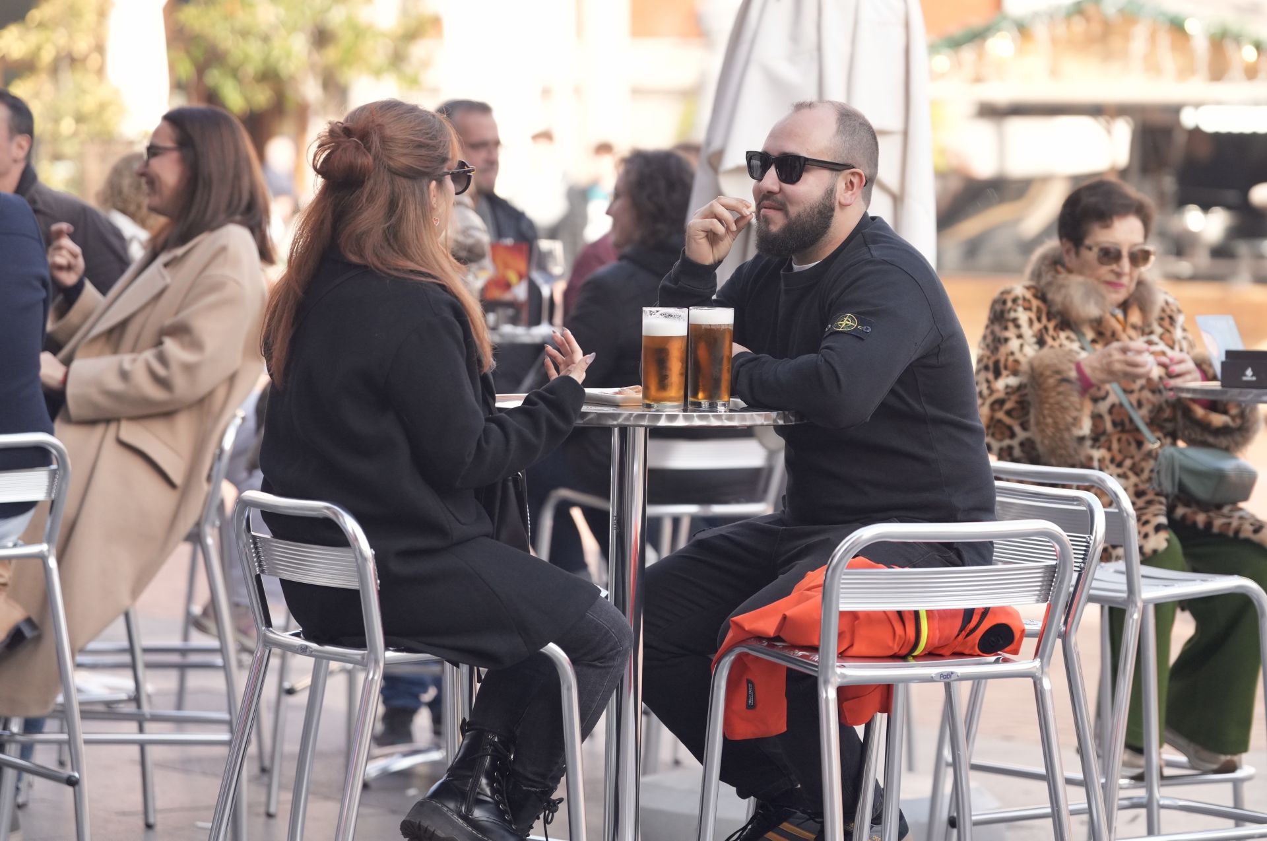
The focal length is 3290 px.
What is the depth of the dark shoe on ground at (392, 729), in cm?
937.5
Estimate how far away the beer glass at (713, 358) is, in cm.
578.5
